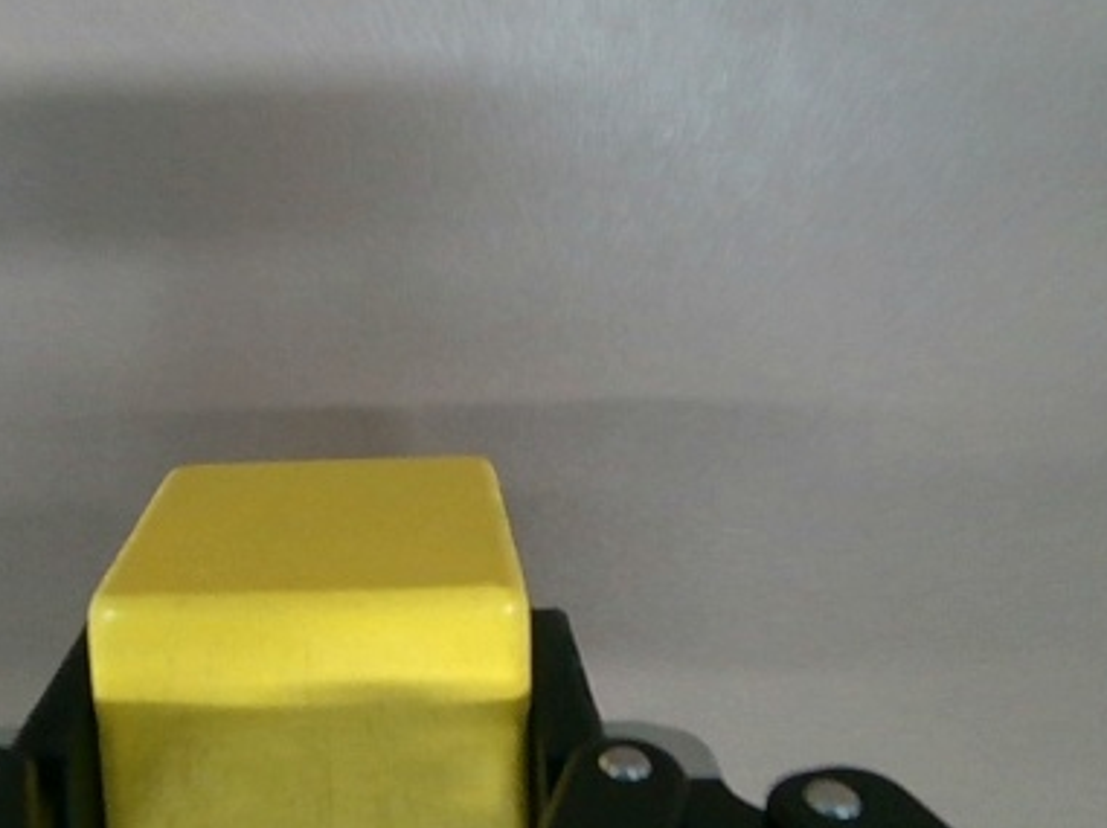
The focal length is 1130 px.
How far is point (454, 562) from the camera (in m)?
0.135
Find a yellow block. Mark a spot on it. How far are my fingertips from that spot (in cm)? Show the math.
Where the fingertips would meet: at (328, 663), depth ≈ 16.4 cm
Yellow block: at (309, 626), depth ≈ 12.7 cm
Forward = object depth - fingertip depth = 12.7 - 16.4 = -3.7 cm
Right of the fingertips ≈ 0.0 cm
Down from the fingertips ≈ -1.8 cm
Distance = √(forward² + right² + down²) = √((-3.7)² + 0.0² + (-1.8)²) = 4.1 cm
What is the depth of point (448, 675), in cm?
12.7
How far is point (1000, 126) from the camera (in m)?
0.203
